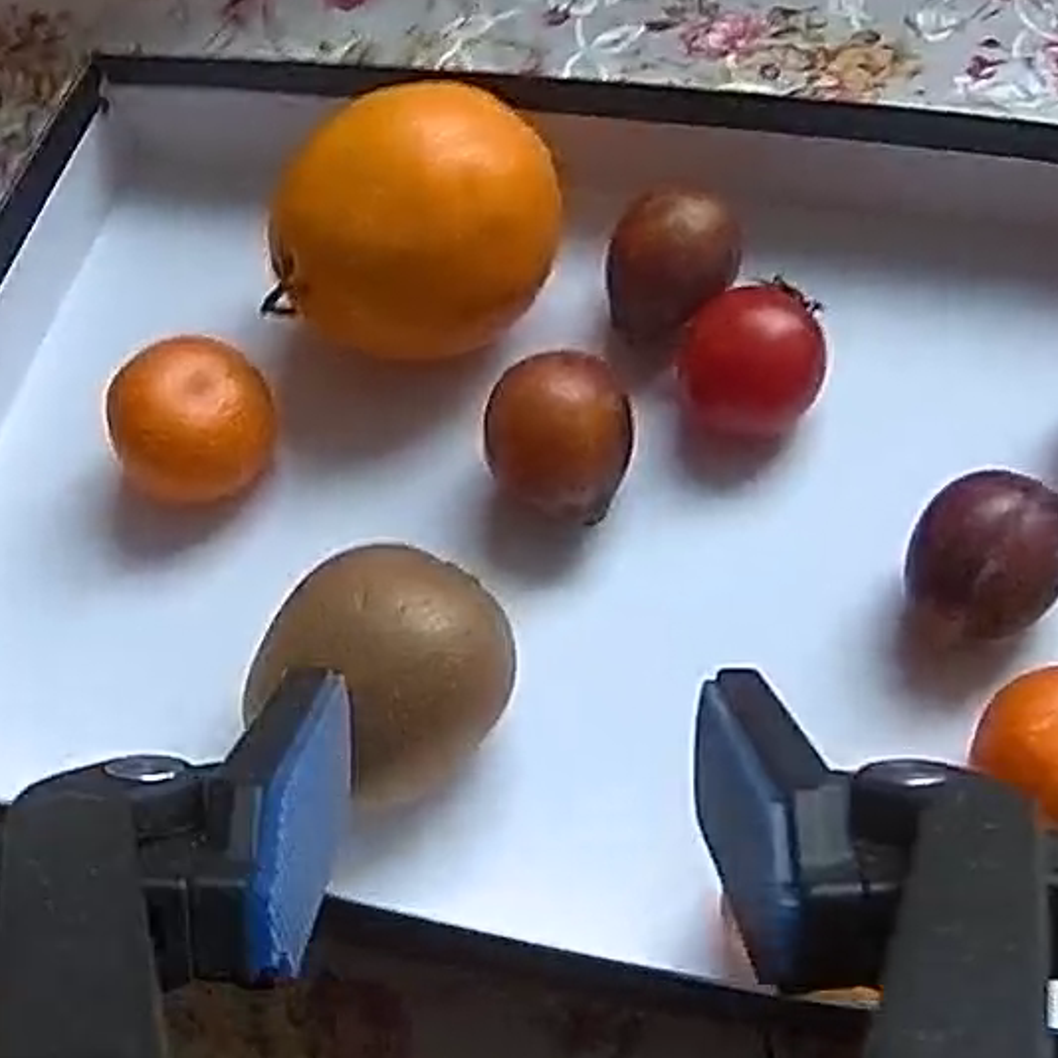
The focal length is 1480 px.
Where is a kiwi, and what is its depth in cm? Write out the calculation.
Pixel: (395, 662)
Endpoints: (284, 600), (488, 733)
Size in the image = sqrt((488 - 284)^2 + (733 - 600)^2) = 244 px
Real size: about 4.9 cm
Distance from the camera = focal length * real size / size in the image = 1480 * 4.9 / 244 = 29.7 cm
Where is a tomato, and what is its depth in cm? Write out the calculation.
Pixel: (749, 357)
Endpoints: (672, 370), (827, 370)
Size in the image = 827 - 672 = 155 px
Real size: about 3.5 cm
Distance from the camera = focal length * real size / size in the image = 1480 * 3.5 / 155 = 33.4 cm
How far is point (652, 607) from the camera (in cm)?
32.6
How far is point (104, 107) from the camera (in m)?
0.417
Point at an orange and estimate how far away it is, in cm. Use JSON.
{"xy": [415, 218], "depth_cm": 33.1}
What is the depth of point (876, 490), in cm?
33.5
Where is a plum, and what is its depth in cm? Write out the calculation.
Pixel: (987, 553)
Endpoints: (990, 470), (990, 642)
Size in the image = 642 - 470 = 172 px
Real size: about 3.6 cm
Distance from the camera = focal length * real size / size in the image = 1480 * 3.6 / 172 = 31.0 cm
